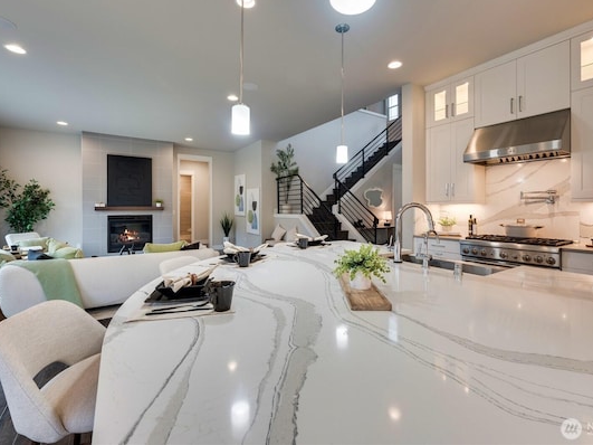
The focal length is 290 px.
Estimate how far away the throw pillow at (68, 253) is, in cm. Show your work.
Edge pixels: (49, 254), (83, 254)
Physical size ≈ 36.1 cm
Size in the image = 83 - 49 = 34 px
Distance = focal length · physical size / size in the image = 290 · 36.1 / 34 = 307.9 cm
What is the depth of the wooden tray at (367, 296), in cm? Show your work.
Edge pixels: (339, 278), (391, 310)
Physical size ≈ 24.3 cm
Size in the image = √((391 - 339)² + (310 - 278)²) = 61 px
Distance = focal length · physical size / size in the image = 290 · 24.3 / 61 = 115.5 cm
